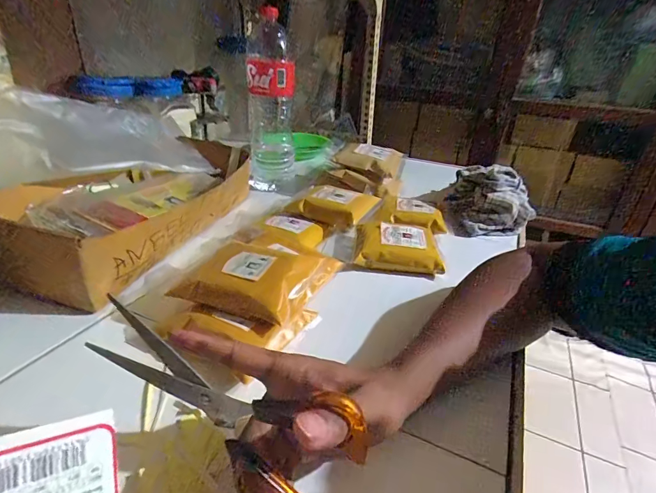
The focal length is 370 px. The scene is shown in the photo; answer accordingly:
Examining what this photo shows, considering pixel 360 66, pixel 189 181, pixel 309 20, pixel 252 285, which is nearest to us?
pixel 252 285

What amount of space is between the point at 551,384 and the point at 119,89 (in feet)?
5.14

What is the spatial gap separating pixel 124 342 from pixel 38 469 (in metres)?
0.22

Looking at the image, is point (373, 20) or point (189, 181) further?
point (373, 20)

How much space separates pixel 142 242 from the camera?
0.41 metres

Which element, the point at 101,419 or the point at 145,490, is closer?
the point at 101,419

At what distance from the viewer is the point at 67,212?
427 millimetres

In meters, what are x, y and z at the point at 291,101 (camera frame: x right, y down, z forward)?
(-0.069, -0.273, 0.692)

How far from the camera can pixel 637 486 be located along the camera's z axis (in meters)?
1.04

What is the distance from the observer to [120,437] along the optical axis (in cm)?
27.8

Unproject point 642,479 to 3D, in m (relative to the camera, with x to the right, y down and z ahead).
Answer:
(0.897, 0.662, 1.048)

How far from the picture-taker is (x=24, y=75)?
61.1cm

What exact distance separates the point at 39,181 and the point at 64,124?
106 millimetres

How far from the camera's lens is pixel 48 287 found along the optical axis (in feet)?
1.28

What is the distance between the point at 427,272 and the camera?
1.632ft

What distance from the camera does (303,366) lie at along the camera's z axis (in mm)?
242

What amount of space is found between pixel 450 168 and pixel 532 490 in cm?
90.0

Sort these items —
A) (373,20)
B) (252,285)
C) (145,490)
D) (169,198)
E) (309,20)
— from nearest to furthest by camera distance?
(145,490) < (252,285) < (169,198) < (373,20) < (309,20)

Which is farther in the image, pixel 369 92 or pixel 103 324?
pixel 369 92

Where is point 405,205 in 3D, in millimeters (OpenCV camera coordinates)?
(132, -69, 626)

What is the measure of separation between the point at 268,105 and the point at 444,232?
0.40m

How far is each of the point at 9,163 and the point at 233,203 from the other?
28.8cm

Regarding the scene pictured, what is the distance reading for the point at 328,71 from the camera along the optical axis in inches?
55.98
